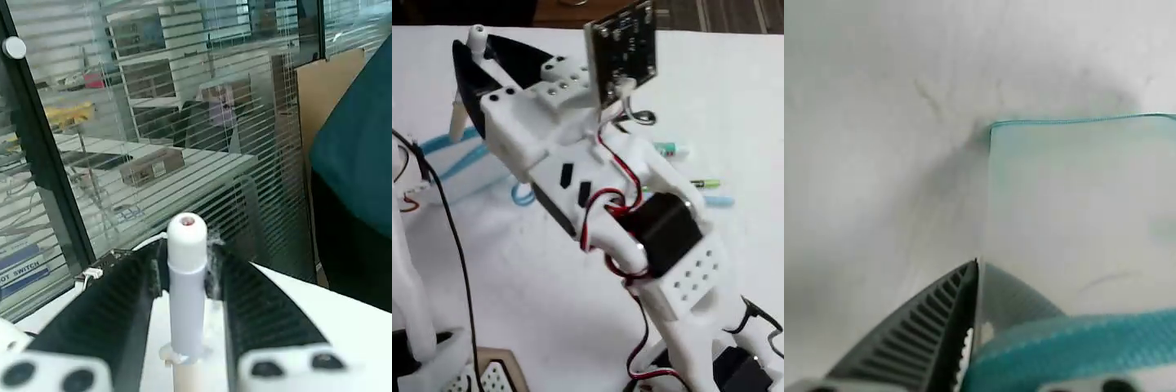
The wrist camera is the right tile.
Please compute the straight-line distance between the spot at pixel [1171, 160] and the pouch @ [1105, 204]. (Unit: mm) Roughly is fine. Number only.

56

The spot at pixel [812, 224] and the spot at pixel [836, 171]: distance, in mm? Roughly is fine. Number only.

42

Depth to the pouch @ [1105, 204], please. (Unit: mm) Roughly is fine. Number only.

263

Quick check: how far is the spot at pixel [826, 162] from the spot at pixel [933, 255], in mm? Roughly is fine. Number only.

99

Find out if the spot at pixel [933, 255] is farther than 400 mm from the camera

no

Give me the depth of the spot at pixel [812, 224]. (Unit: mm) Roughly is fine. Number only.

268

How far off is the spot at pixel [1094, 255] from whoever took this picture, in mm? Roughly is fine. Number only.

266

